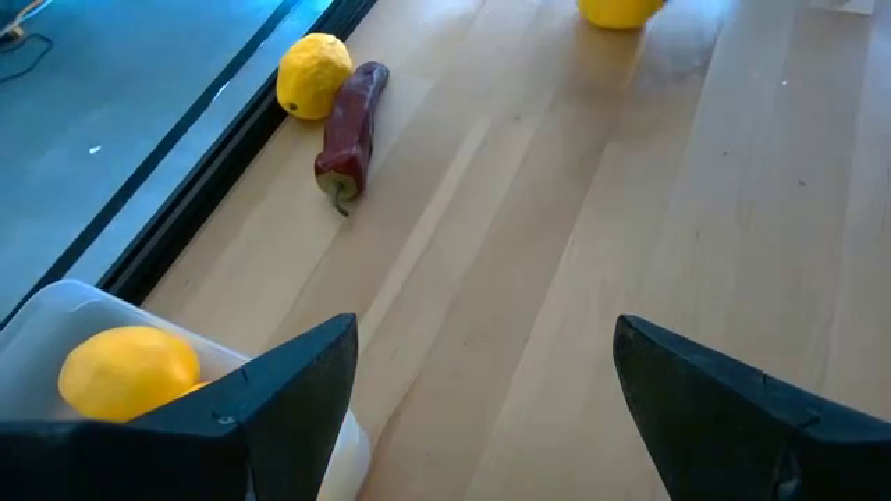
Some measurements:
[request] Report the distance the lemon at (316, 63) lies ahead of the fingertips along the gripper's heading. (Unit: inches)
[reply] 9.8 in or so.
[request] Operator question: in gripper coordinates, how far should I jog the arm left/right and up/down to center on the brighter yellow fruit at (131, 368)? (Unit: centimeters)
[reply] You'd move 16.6 cm to the left and 7.1 cm down.
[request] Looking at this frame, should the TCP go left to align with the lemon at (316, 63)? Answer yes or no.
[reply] yes
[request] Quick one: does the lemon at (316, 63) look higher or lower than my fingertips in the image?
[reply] In the image, the lemon at (316, 63) appears higher than the fingertips.
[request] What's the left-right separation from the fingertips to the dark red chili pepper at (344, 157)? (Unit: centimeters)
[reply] Looks like 7.8 cm to the left.
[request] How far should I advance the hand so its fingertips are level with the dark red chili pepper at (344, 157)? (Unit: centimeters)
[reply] Close to 19.4 cm.
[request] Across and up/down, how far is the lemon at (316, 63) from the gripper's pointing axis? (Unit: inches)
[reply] To line the gripper up with the lemon at (316, 63) in its own frame, it should move 4.2 in to the left and 2.9 in up.
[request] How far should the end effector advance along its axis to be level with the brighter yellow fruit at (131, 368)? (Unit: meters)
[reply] Close to 0.089 m.
